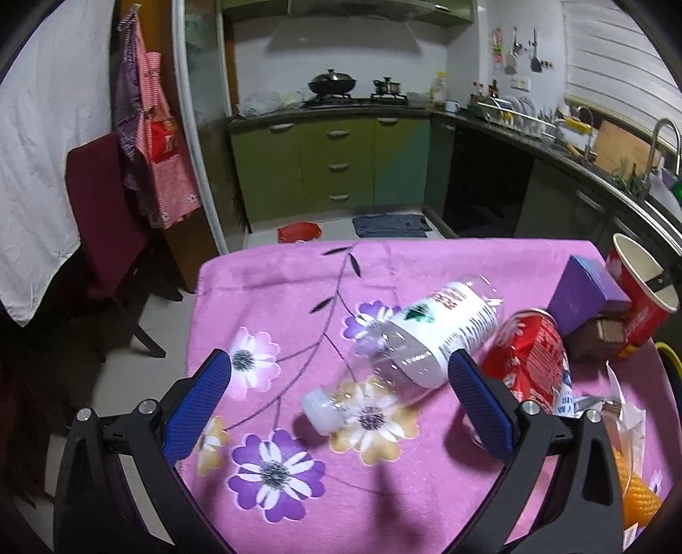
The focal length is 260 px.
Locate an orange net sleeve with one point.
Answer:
(640, 498)

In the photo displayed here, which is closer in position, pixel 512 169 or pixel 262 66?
pixel 512 169

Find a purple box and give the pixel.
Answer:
[587, 290]

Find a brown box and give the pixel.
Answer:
(601, 341)

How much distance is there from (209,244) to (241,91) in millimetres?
1289

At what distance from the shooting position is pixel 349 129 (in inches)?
55.16

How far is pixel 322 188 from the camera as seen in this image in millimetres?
1630

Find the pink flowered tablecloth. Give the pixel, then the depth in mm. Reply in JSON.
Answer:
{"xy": [276, 298], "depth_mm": 269}

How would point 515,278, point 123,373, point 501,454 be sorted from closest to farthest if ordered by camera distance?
point 501,454, point 515,278, point 123,373

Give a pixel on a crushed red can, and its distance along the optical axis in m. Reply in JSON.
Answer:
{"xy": [533, 362], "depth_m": 0.140}

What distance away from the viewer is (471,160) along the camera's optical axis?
1.17 meters

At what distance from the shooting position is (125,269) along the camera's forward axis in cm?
82.7

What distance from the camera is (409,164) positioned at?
1610 millimetres

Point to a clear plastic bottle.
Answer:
(422, 341)

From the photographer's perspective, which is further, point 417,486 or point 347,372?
point 347,372

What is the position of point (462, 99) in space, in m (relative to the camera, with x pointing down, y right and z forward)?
(-1.411, 0.968, 1.531)

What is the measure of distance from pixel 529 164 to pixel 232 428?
121.9cm

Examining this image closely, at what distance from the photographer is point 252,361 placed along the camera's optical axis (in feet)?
0.72

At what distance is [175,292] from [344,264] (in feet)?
4.38

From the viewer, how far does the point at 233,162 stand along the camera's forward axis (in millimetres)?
1429

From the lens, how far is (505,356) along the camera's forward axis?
0.15m

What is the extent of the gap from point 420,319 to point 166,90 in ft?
3.72

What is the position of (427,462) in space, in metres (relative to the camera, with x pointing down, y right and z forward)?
(0.132, 0.064, 0.147)
